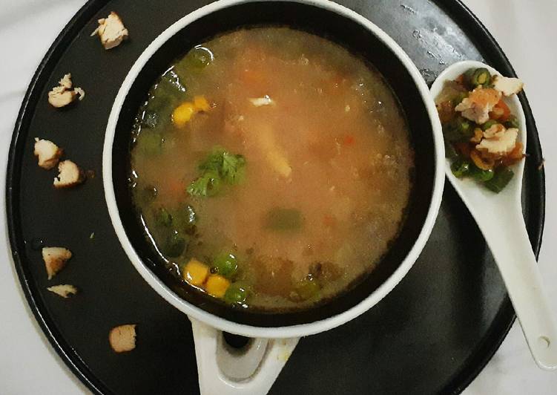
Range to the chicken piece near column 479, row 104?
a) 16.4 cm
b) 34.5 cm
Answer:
b
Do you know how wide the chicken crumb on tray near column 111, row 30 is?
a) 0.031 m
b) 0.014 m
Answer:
b
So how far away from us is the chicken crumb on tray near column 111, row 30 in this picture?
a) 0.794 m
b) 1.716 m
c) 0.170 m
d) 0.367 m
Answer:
d
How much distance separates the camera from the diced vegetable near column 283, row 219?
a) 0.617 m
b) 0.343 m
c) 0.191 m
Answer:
b
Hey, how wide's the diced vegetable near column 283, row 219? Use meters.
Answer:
0.009 m.
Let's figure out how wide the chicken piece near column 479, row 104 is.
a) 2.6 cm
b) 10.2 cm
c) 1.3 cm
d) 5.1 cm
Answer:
c
